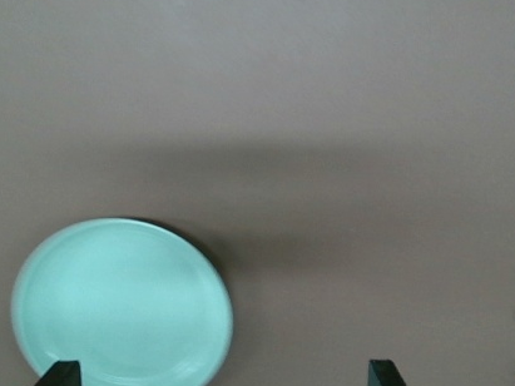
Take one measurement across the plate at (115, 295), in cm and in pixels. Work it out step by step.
Real size ≈ 20.0 cm
Opposite edges: (32, 254), (214, 374)
Size in the image = √((214 − 32)² + (374 − 254)²) = 218 px
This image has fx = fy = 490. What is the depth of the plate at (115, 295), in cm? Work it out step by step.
Depth = focal length × real size ÷ size in the image = 490 × 20.0 ÷ 218 = 45.0 cm
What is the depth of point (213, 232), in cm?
45.6
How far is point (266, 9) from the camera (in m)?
0.411
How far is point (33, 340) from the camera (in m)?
0.454
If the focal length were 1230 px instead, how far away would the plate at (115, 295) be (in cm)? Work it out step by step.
Depth = focal length × real size ÷ size in the image = 1230 × 20.0 ÷ 218 = 112.8 cm
